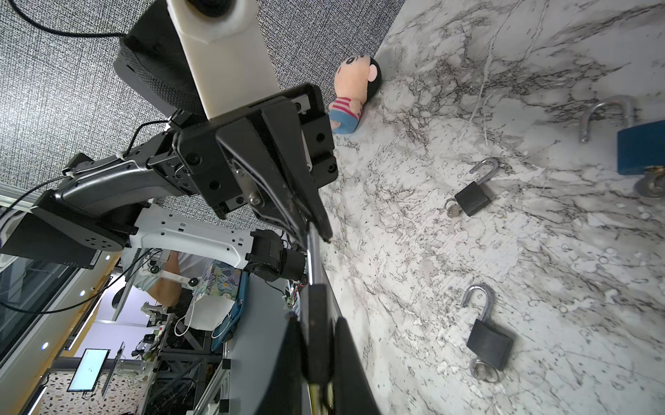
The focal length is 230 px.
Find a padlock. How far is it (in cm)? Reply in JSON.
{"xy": [472, 199], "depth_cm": 27.3}
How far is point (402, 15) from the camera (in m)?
0.584
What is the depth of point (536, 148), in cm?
24.6
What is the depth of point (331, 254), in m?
0.492
